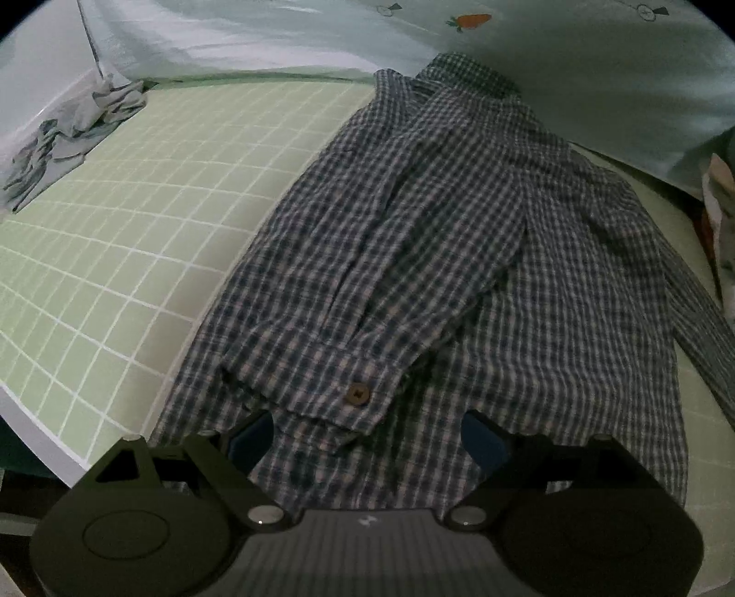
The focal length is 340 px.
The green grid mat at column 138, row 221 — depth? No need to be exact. approximately 28 centimeters
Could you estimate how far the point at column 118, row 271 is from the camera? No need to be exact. approximately 25 centimeters
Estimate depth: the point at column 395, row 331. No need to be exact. approximately 20 centimeters
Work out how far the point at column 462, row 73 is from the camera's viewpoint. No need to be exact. approximately 42 centimeters
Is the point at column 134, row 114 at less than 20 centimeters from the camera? nope
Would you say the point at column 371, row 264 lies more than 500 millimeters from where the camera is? nope
